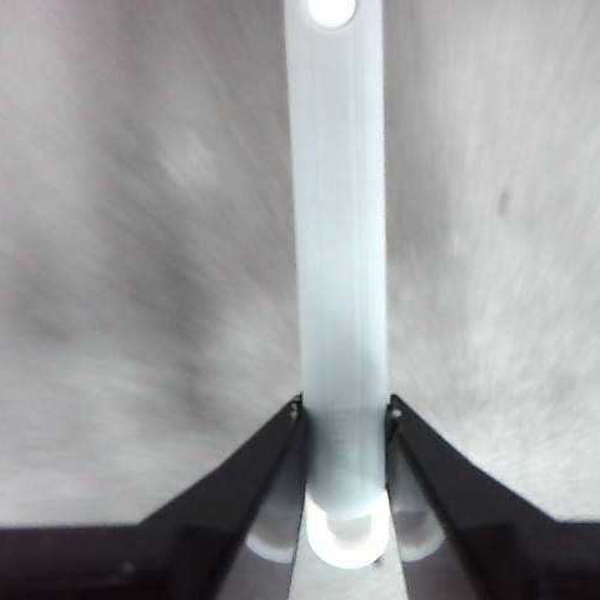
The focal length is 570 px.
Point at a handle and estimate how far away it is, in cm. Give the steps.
Position in the image: (336, 250)
Opposite edges: (297, 285), (385, 284)
Apparent size = sqrt((385 - 297)^2 + (285 - 284)^2) = 88 px
True size ≈ 1.7 cm
Depth = focal length * true size / apparent size = 570 * 1.7 / 88 = 11.0 cm
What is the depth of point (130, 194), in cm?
18.3
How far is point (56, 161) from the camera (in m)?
0.18
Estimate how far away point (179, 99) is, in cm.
18.3
